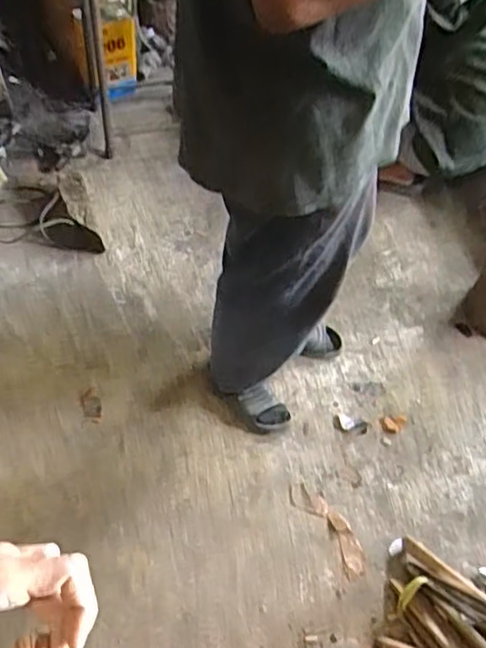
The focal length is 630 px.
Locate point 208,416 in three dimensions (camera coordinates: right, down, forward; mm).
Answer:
(-84, 227, 1511)

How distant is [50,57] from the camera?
2.319m

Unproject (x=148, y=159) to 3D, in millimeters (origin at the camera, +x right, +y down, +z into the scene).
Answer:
(-306, -511, 2131)

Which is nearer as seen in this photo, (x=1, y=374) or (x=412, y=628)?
(x=412, y=628)

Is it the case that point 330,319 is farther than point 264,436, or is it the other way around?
point 330,319

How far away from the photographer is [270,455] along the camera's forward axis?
1.462 metres

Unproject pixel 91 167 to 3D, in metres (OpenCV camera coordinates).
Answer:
(-0.482, -0.481, 2.099)

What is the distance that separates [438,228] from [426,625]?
4.321ft

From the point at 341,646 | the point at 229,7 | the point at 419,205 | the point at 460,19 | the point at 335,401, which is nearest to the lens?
the point at 229,7

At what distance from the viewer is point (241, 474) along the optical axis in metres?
1.426

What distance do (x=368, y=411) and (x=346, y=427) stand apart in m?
0.085

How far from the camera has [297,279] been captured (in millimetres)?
1118

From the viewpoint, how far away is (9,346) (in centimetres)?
159.5

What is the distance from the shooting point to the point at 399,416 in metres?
1.598

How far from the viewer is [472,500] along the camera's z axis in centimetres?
145.3

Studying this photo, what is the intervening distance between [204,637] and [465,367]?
3.289ft

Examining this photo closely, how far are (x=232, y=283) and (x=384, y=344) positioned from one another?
0.732m

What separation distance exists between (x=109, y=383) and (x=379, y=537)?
737 mm

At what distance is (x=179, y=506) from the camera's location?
136.1 centimetres

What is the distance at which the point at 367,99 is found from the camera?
0.851 metres

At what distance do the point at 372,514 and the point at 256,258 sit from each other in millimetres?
679

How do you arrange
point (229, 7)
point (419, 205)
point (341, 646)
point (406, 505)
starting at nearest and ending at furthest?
point (229, 7) < point (341, 646) < point (406, 505) < point (419, 205)
